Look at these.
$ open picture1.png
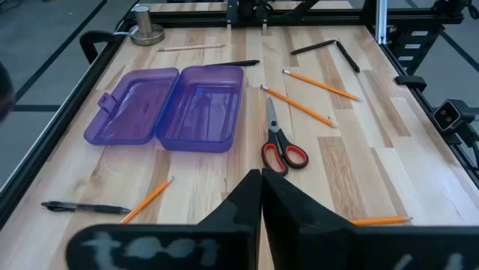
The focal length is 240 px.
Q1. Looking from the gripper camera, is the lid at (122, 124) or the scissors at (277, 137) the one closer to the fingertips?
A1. the scissors

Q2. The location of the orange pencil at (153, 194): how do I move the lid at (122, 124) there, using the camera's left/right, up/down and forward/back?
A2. 0.101 meters right, then 0.114 meters down, then 0.105 meters back

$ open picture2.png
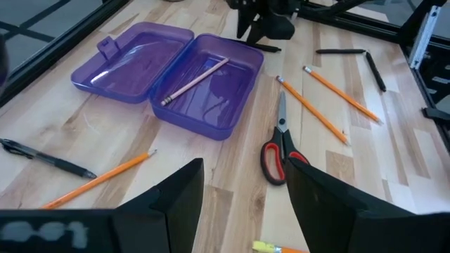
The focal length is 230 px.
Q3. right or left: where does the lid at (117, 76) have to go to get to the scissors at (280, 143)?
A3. right

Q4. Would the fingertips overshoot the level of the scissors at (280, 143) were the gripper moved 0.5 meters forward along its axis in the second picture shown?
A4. yes

